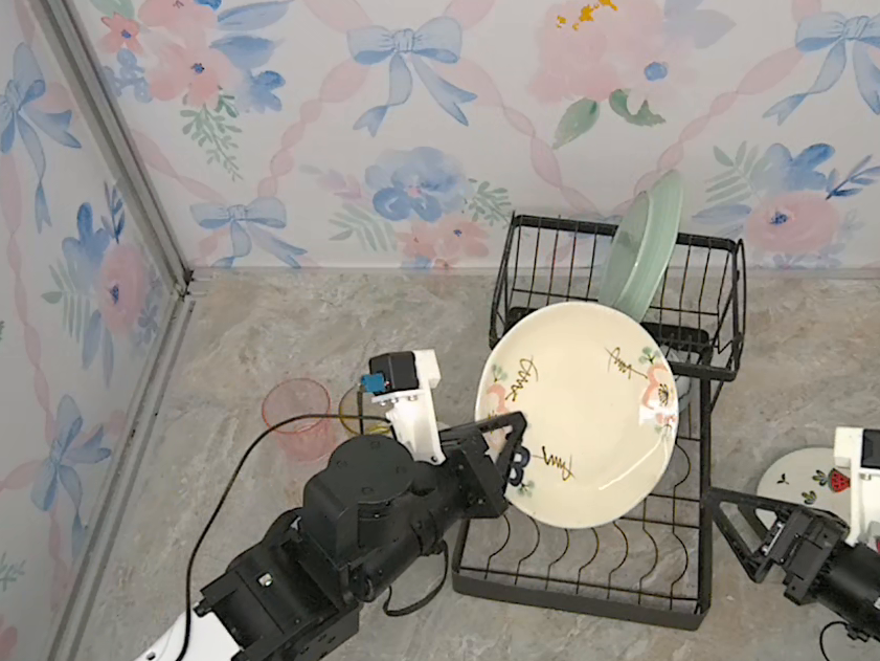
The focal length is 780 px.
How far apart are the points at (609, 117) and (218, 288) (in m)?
0.646
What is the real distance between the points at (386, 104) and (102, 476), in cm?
63.0
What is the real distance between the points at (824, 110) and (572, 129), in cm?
33.9
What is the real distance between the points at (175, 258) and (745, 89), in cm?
87.7
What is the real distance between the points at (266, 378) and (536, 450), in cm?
55.0
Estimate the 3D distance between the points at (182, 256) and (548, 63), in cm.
65.2
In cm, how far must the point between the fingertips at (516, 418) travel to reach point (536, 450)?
3.4
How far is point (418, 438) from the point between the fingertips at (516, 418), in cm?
11.1
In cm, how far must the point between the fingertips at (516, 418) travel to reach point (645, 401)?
12.5
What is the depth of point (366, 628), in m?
0.877
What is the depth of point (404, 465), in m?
0.510
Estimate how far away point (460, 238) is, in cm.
121.5
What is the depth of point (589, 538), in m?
0.938
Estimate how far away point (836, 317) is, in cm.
118.2
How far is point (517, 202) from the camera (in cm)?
117.3
